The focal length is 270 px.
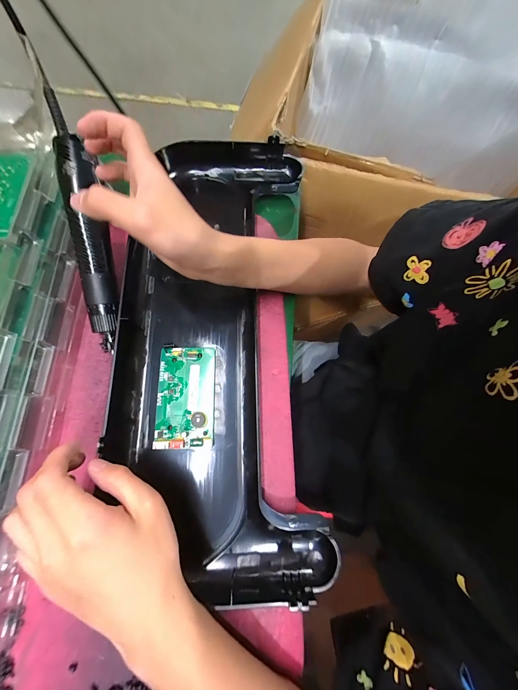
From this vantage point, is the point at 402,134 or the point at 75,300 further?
the point at 402,134

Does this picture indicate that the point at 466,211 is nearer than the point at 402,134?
Yes

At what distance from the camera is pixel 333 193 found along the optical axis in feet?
1.370

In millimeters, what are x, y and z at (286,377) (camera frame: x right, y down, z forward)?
(31, 37, 301)

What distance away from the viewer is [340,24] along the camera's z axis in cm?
50.4

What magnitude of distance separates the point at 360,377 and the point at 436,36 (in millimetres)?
650

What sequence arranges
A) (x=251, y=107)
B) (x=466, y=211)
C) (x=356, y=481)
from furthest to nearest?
(x=251, y=107), (x=356, y=481), (x=466, y=211)

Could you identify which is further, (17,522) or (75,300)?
(75,300)

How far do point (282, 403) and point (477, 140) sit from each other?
27.95 inches

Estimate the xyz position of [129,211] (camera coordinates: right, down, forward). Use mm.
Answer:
(-91, -94, 187)

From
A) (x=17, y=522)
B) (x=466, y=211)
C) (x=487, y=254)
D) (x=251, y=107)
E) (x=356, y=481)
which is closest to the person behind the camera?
(x=17, y=522)

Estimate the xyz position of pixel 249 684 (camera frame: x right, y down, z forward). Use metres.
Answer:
(-0.007, 0.247, 0.193)

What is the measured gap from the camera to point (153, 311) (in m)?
0.315

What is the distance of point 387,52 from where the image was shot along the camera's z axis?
1.699 ft

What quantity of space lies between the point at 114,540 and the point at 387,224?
511 millimetres

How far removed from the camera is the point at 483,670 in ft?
0.611

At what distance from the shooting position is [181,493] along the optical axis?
26.8 centimetres

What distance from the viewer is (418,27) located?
496 mm

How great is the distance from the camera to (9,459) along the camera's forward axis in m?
0.237

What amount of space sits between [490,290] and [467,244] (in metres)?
0.053

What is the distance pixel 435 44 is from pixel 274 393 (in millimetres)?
720

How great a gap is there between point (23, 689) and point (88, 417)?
22.0 centimetres

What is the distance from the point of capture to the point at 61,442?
27.1 cm
